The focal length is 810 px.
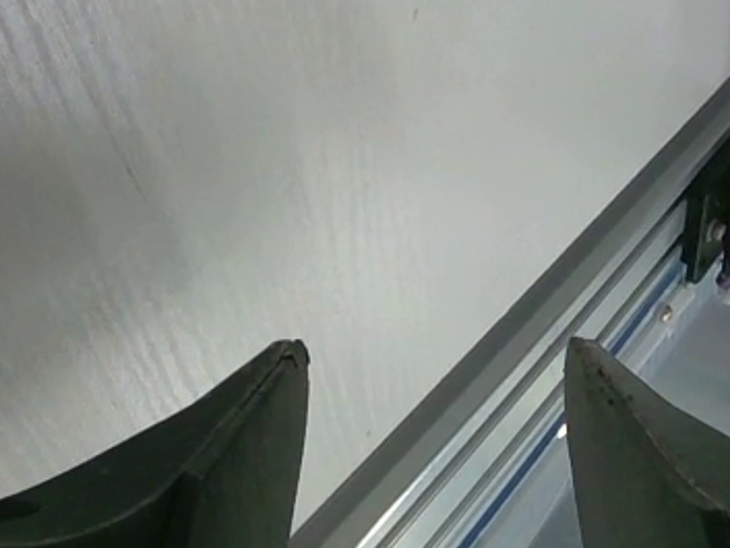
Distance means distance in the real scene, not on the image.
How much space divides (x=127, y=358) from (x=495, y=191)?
0.132 metres

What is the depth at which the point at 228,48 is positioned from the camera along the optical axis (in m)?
0.153

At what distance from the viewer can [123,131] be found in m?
0.142

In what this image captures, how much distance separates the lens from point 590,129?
290 millimetres

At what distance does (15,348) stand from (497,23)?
14.7 cm

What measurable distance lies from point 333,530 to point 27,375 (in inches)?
5.33

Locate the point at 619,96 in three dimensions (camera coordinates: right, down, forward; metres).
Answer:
(0.097, -0.068, 0.299)

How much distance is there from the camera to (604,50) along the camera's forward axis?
27.5 centimetres

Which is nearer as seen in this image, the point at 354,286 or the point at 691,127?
the point at 354,286

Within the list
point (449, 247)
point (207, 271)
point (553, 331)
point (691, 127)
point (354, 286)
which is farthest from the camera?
point (691, 127)

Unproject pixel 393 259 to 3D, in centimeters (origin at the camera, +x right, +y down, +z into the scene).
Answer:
(0.8, -0.4, 22.1)

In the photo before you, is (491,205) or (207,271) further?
(491,205)

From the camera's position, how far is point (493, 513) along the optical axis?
13.36 inches

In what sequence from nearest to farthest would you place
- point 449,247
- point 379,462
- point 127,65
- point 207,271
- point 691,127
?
point 127,65 < point 207,271 < point 449,247 < point 379,462 < point 691,127

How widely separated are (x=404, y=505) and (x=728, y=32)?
270 mm

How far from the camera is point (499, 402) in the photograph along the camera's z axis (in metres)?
0.312

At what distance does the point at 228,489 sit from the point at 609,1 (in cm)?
22.6

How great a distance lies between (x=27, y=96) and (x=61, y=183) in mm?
16

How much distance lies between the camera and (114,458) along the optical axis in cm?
9.5

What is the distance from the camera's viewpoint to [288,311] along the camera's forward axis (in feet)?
0.641

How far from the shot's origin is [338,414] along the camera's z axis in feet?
0.750

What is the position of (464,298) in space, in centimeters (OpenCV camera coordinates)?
(3.3, 0.8, 26.2)
